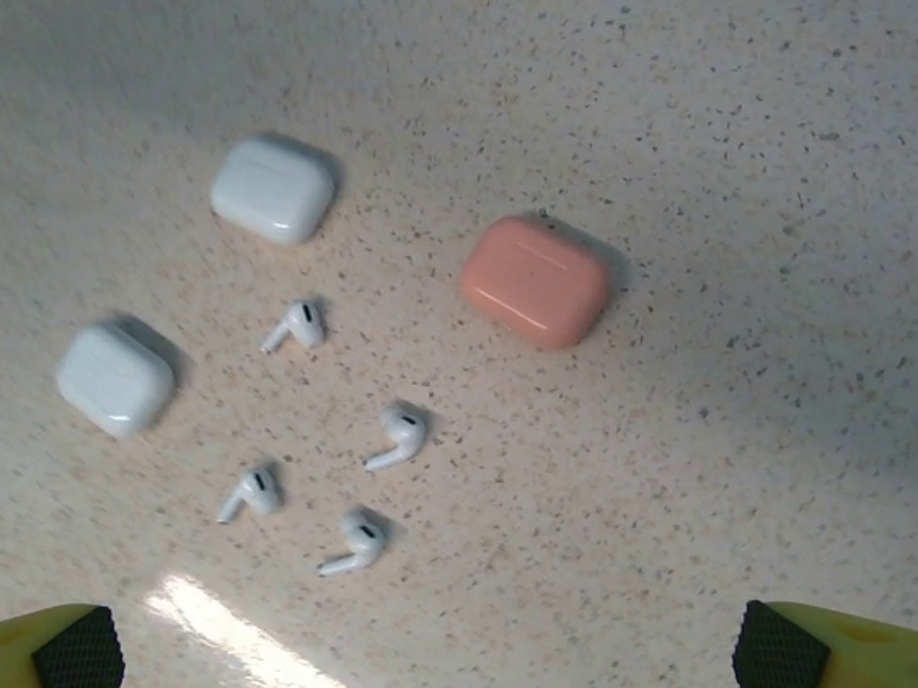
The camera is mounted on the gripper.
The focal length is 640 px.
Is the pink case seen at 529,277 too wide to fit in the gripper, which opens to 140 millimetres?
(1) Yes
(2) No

2

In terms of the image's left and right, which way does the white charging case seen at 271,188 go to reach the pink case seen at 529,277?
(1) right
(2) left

1

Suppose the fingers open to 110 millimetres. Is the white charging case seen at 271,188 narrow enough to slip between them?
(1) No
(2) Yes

2

